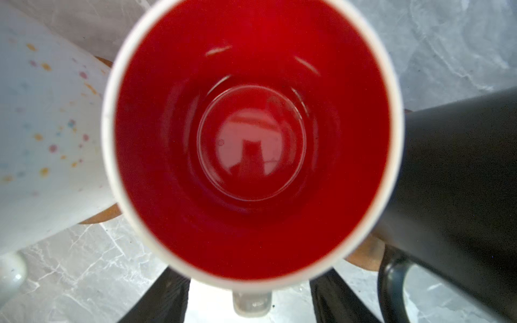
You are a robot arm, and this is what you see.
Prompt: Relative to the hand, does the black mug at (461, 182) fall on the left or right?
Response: Right.

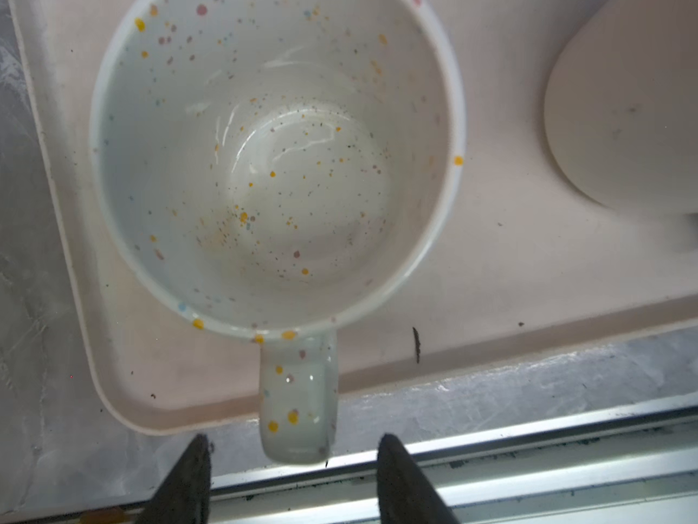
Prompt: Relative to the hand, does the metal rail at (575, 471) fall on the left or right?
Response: Right.

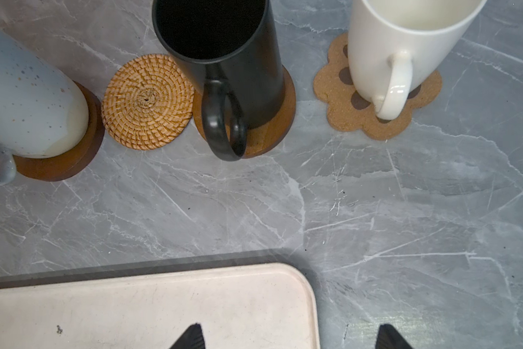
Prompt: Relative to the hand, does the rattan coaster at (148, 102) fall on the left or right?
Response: Left.

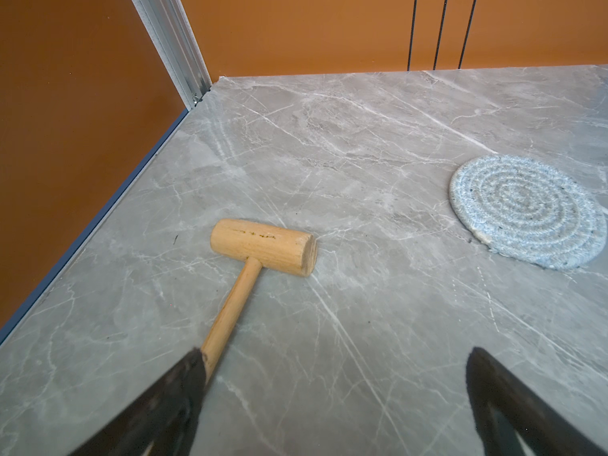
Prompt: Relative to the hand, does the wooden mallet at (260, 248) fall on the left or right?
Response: Left.

